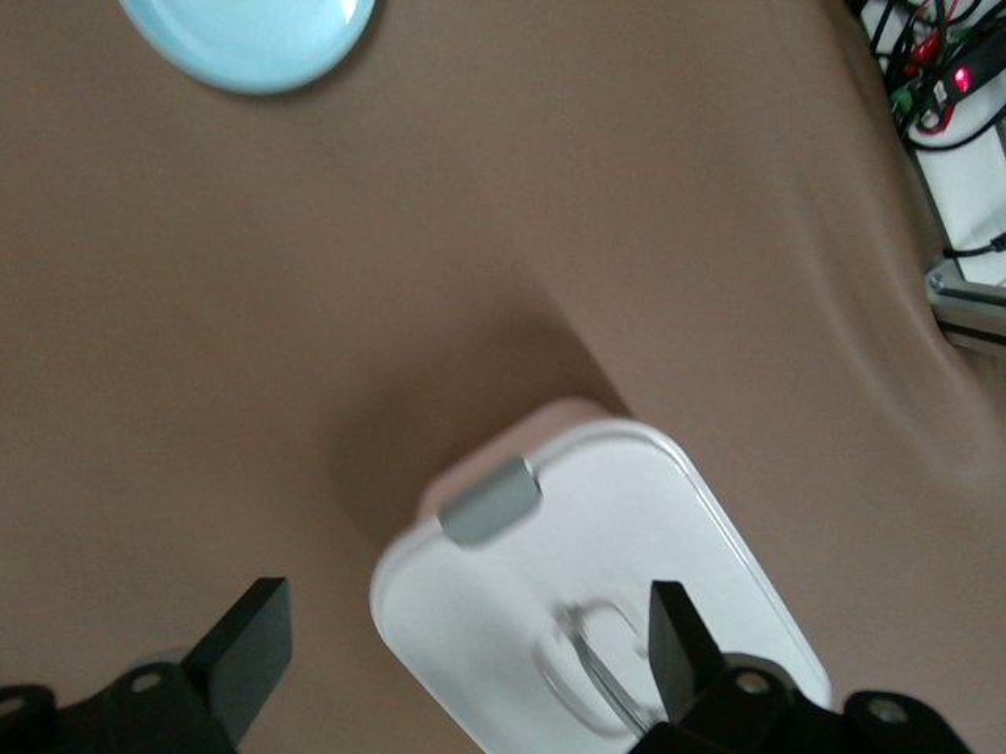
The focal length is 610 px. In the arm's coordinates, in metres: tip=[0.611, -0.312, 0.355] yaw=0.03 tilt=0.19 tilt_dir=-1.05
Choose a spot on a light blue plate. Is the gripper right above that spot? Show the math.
Light blue plate: at (239, 46)
Where the gripper would land: (456, 350)
Gap right in the image ≈ -0.145 m
Gap up in the image ≈ 0.228 m
Image right, in the arm's axes = (cos(yaw), sin(yaw)) = (cos(0.03), sin(0.03)) = (1.000, 0.030)
Image up, in the arm's axes = (-sin(yaw), cos(yaw)) = (-0.030, 1.000)
Move = gap right · image right + gap up · image up = -0.145 · (1.000, 0.030) + 0.228 · (-0.030, 1.000) = (-0.152, 0.224) m
New position = tip + move = (0.611, -0.312) + (-0.152, 0.224) = (0.459, -0.088) m
Length of the move = √((-0.152)² + 0.224²) = 0.271 m
Lined up (within 0.02 m)? 0.271 ≥ 0.02, so no
